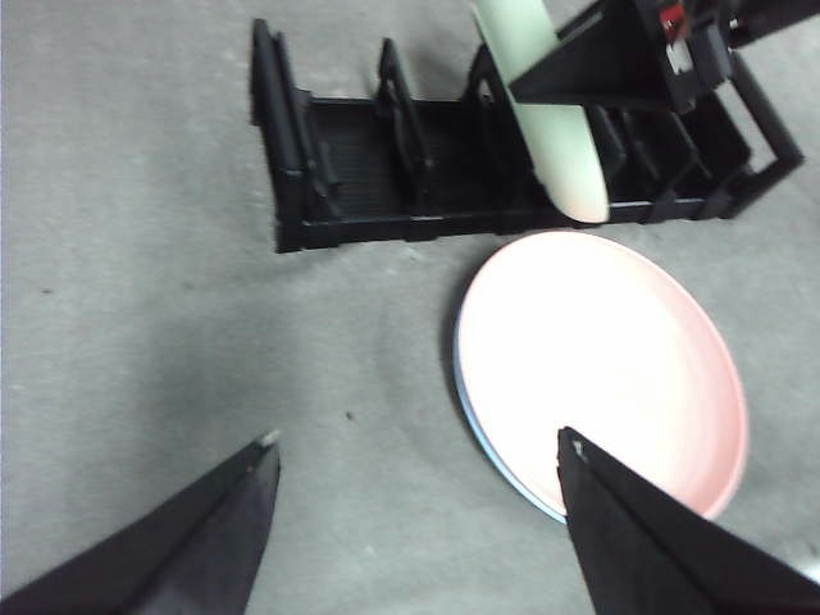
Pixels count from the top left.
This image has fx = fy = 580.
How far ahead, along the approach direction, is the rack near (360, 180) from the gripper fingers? 0.314 m
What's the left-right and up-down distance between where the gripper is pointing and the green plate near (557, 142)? 0.074 m to the right / 0.044 m up
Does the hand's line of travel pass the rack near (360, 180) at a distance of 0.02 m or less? no
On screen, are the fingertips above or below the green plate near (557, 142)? below
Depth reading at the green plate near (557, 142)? 0.315 m
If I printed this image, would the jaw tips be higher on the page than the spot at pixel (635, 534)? yes
